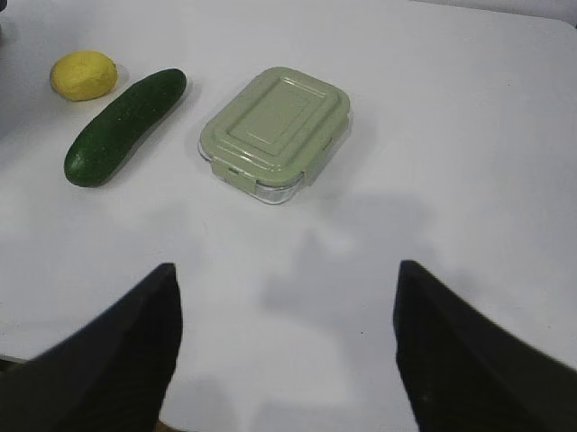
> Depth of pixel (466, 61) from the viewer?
0.563 m.
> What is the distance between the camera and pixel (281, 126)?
0.403 m.
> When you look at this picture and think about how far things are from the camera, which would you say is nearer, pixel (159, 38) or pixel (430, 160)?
Pixel (430, 160).
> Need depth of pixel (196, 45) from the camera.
0.562 m.
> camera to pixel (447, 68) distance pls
0.553 m.
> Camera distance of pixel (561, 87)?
0.542 m.
